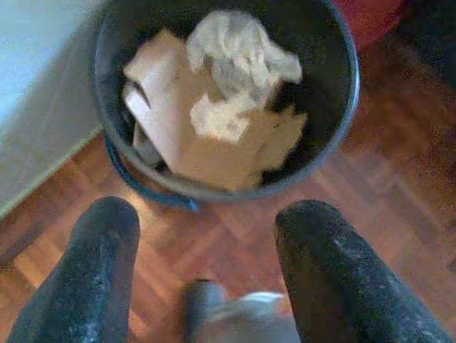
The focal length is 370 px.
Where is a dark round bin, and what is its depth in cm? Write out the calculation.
Location: (300, 17)
Edge pixels: (94, 88), (358, 88)
Size in the image = 358 - 94 = 264 px
Actual size ≈ 29.5 cm
Depth = focal length * actual size / size in the image = 370 * 29.5 / 264 = 41.3 cm
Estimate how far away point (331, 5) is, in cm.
41.9
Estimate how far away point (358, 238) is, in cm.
7.9
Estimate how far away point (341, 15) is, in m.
0.42
